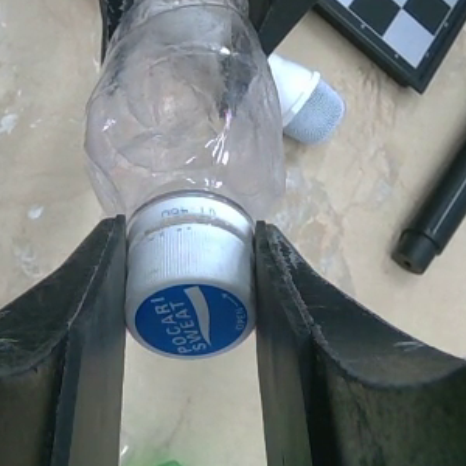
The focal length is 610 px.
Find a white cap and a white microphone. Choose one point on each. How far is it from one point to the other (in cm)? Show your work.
White cap: at (191, 297), depth ~ 12.6 cm
White microphone: at (312, 107), depth ~ 40.6 cm
Difference in the image plane ~ 10.0 cm
Depth difference = 40.6 - 12.6 = 28.0 cm
Total distance = sqrt(difference in the image plane**2 + depth difference**2) = sqrt(10.0**2 + 28.0**2) = 29.7 cm
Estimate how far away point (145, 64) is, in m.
0.175
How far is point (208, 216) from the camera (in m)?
0.139
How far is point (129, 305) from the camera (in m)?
0.093
